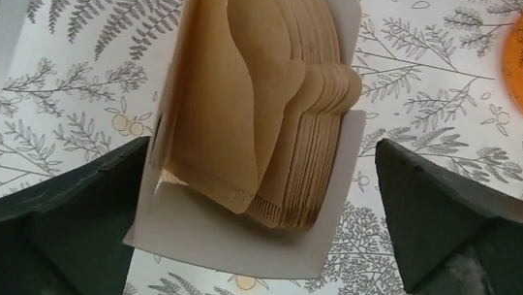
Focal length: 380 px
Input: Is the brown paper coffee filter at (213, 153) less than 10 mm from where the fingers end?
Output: no
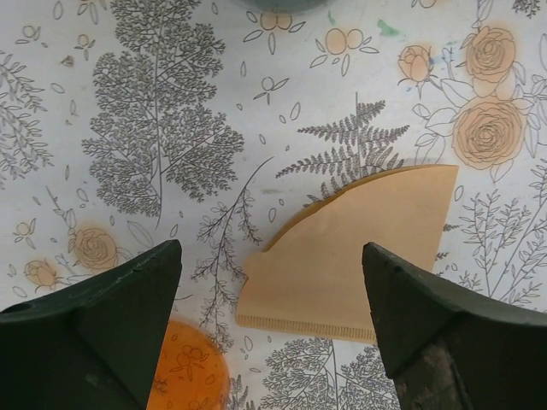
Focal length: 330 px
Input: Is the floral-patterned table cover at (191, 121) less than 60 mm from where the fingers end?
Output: no
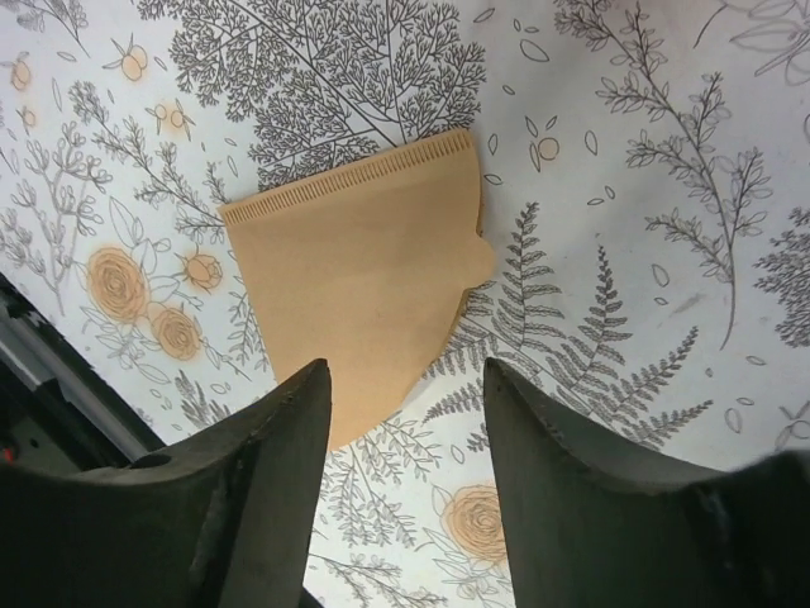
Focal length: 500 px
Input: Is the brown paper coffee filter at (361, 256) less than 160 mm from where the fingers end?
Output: yes
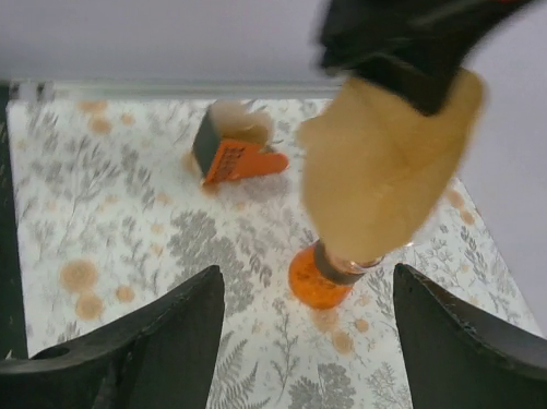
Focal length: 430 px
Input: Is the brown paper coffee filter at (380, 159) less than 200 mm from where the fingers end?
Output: yes
